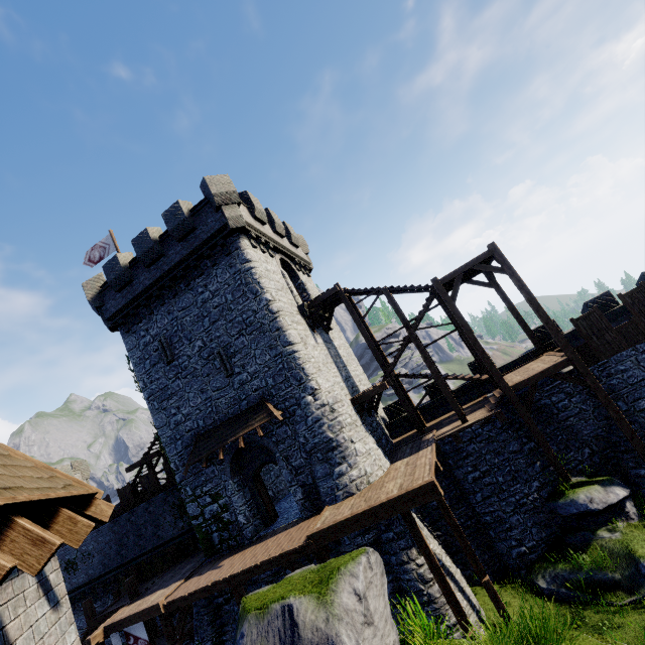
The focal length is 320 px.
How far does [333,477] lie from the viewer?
46.3ft

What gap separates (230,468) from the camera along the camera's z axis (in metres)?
16.2

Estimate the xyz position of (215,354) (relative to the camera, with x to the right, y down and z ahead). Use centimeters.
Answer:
(-563, 166, 1691)

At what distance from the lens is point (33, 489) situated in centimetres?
401

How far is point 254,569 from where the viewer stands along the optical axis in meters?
12.3

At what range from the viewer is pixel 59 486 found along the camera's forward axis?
4.80 metres

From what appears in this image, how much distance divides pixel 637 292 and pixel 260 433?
58.4ft

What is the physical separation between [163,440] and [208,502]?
4139mm

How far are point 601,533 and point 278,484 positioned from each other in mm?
16672

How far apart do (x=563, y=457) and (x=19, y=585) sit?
1740cm

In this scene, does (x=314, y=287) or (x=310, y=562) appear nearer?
(x=310, y=562)

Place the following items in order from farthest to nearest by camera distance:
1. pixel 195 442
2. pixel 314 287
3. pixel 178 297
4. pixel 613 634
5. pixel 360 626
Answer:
pixel 314 287
pixel 178 297
pixel 195 442
pixel 613 634
pixel 360 626

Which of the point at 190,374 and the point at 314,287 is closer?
the point at 190,374

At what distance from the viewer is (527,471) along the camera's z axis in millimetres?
14023

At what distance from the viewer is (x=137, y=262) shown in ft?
61.3

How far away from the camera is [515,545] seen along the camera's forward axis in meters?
13.3

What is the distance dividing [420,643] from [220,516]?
13.7 meters

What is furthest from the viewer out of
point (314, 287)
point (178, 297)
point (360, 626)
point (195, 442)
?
point (314, 287)

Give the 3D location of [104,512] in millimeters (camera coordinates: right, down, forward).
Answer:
(-3843, 3346, 5680)

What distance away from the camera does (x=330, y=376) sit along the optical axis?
16.1 metres

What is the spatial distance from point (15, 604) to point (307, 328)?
49.9 feet

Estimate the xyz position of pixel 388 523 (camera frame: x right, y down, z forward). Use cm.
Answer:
(262, 798, 1280)
